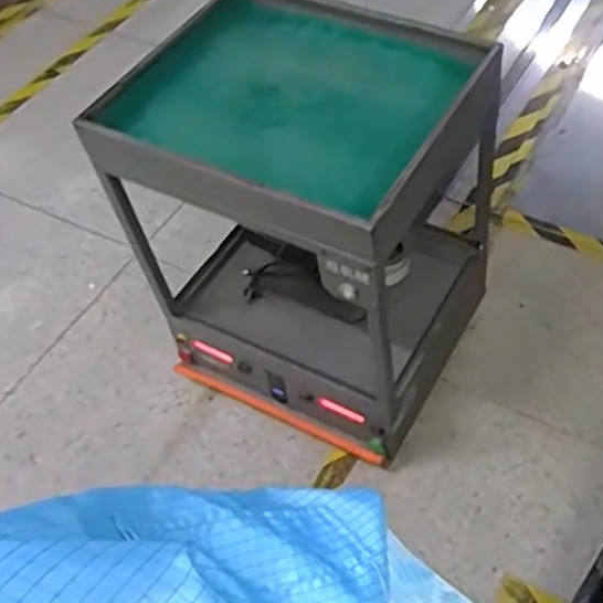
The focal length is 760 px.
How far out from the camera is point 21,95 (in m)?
1.97

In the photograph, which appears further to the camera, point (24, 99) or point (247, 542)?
point (24, 99)

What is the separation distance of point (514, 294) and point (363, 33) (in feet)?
1.99

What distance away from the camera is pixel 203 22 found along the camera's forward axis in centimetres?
109.0

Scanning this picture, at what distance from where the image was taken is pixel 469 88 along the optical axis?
930 mm

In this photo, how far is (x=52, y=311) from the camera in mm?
1539

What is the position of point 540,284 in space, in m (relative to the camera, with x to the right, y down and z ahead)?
(0.461, -0.032, 1.428)

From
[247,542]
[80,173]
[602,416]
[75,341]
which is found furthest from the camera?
[80,173]

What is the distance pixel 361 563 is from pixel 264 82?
802 millimetres

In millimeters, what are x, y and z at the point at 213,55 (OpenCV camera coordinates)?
(-119, -339, 1062)

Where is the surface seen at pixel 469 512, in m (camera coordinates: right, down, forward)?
(0.265, 0.332, 1.186)

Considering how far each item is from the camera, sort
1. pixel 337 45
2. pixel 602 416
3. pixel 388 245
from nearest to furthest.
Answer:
pixel 388 245 → pixel 337 45 → pixel 602 416

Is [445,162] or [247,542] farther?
[445,162]

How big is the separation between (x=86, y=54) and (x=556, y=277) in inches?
52.81

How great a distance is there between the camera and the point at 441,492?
1209 millimetres

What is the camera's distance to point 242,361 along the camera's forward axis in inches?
50.58

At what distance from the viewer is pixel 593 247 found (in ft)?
4.75

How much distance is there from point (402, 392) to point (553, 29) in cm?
124.5

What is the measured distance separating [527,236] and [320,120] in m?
0.65

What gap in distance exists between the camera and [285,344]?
48.12 inches

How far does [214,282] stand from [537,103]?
91.7 cm

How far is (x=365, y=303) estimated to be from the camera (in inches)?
35.61
